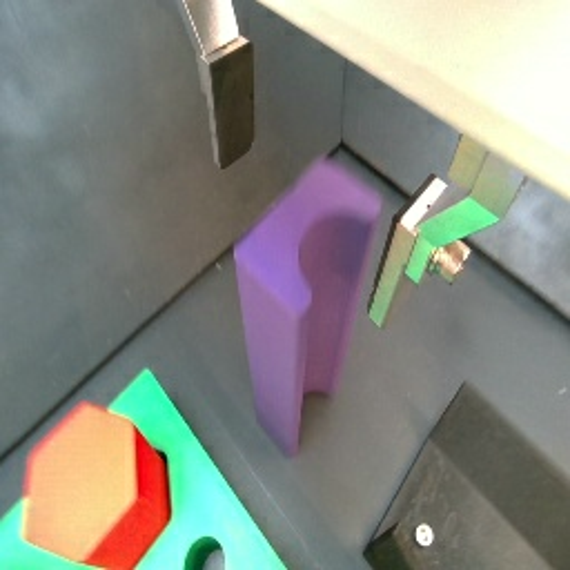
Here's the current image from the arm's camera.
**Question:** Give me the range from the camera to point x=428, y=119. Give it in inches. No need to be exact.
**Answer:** 13 inches, roughly.

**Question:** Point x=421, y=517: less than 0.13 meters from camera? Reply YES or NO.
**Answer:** NO.

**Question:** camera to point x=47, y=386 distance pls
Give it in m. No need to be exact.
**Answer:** Maybe 0.26 meters.

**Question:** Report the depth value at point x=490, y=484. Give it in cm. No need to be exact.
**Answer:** Depth: 23 centimeters.

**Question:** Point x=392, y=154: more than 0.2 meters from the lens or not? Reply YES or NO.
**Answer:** YES.

